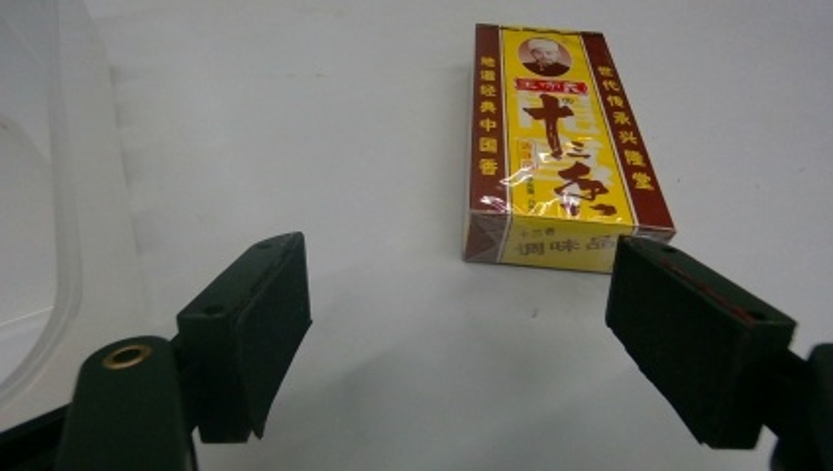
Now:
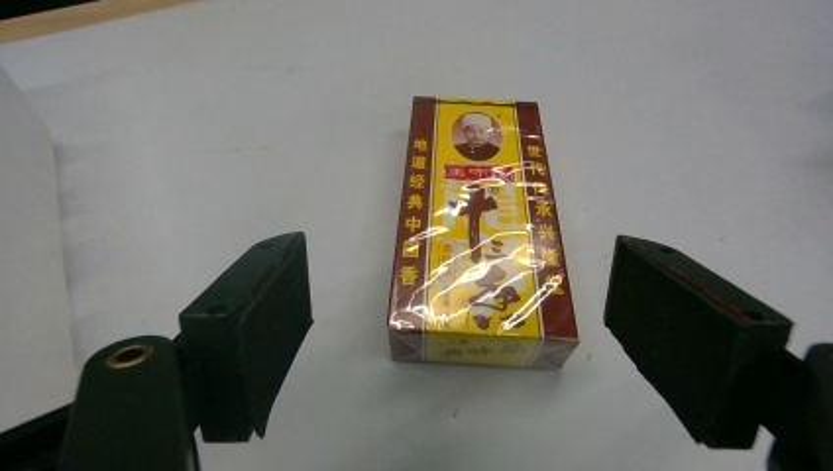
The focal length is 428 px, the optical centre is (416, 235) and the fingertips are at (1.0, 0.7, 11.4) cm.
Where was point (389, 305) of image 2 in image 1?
[471, 191]
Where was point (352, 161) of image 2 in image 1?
[411, 89]
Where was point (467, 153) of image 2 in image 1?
[537, 70]
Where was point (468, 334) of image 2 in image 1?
[557, 220]
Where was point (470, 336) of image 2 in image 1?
[558, 222]
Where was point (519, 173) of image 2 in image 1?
[592, 88]
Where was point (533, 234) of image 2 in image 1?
[614, 138]
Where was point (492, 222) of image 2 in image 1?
[570, 126]
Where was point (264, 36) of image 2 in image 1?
out of view
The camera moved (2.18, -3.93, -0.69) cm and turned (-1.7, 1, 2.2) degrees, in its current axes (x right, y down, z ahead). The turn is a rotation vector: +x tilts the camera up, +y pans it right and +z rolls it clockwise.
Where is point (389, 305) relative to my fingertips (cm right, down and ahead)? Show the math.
Match in image 1: (471, 191)
Lens distortion: small
Without the rotation = (471, 191) rotated by (1.7, -1, -2.2) degrees = (462, 176)
Disparity in y = 176 - 305 = -129 px
Pixels from centre = 176 - 235 = -59 px
Depth = (focal length * move down - pixels from centre * move ahead) / disparity = (428 * (-3.93) - (-59) * (-0.69)) / (-129) = (-1682.04 - 40.71) / (-129) = -1722.75 / (-129) = 13.4 cm
Right of the camera = (x - centre x) * depth / focal length = (389 - 416) * 13.4 / 428 = -0.8 cm
Down from the camera = (y - centre y) * depth / focal length = (305 - 235) * 13.4 / 428 = 2.2 cm
Offset = (right, down, depth) - fingertips = (-0.8, 2.2, 13.4) - (1.0, 0.7, 11.4) = (-1.8, 1.5, 2.0) cm
Is that point where the fingertips would close? no
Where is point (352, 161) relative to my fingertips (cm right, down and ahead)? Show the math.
Match in image 1: (411, 89)
Lens distortion: small
Without the rotation = (411, 89) rotated by (1.7, -1, -2.2) degrees = (398, 75)
Disparity in y = 75 - 161 = -86 px
Pixels from centre = 75 - 235 = -160 px
Depth = (focal length * move down - pixels from centre * move ahead) / disparity = (428 * (-3.93) - (-160) * (-0.69)) / (-86) = (-1682.04 - 110.4) / (-86) = -1792.44 / (-86) = 20.8 cm
Right of the camera = (x - centre x) * depth / focal length = (352 - 416) * 20.8 / 428 = -3.1 cm
Down from the camera = (y - centre y) * depth / focal length = (161 - 235) * 20.8 / 428 = -3.6 cm
Offset = (right, down, depth) - fingertips = (-3.1, -3.6, 20.8) - (1.0, 0.7, 11.4) = (-4.1, -4.3, 9.4) cm
Is that point where the fingertips would close? no
